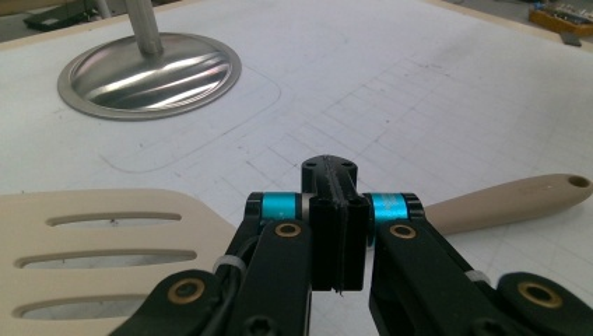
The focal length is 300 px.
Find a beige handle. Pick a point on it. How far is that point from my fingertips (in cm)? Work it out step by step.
Where the fingertips would meet: at (322, 187), depth: about 11.4 cm
Beige handle: at (527, 199), depth: about 17.0 cm
Ahead = object depth - fingertip depth = 17.0 - 11.4 = 5.6 cm
Right of the fingertips: about 12.1 cm
Down from the fingertips: about 1.0 cm
Distance = sqrt(ahead^2 + right^2 + down^2) = sqrt(5.6^2 + 12.1^2 + 1.0^2) = 13.4 cm
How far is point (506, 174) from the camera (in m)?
0.204
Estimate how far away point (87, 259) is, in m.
0.146
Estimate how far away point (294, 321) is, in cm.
4.7
